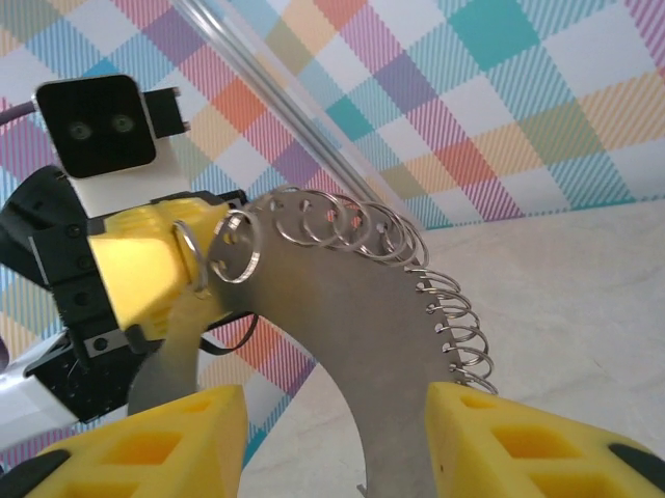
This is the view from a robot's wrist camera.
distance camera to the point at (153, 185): 201 mm
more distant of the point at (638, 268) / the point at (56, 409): the point at (638, 268)
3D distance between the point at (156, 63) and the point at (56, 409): 706 mm
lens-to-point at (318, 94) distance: 816 mm
